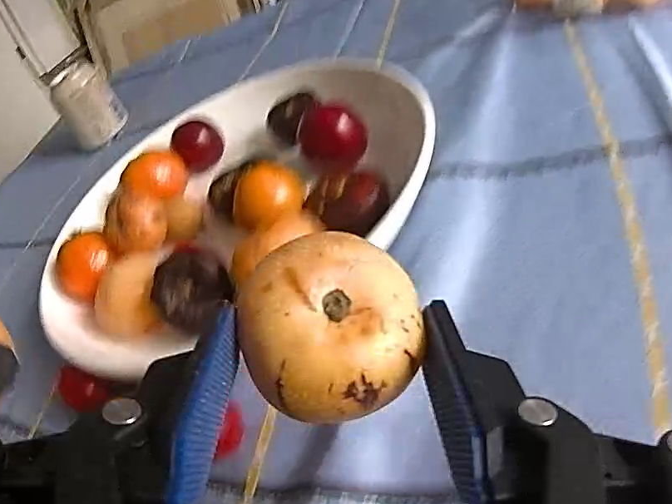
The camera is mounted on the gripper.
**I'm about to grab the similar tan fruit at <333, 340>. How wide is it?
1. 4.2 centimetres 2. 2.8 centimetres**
1

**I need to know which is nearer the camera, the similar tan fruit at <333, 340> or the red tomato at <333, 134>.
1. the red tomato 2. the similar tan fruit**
2

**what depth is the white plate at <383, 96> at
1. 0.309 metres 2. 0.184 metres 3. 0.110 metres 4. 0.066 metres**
1

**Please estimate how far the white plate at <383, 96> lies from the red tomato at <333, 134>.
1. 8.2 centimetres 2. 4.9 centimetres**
2

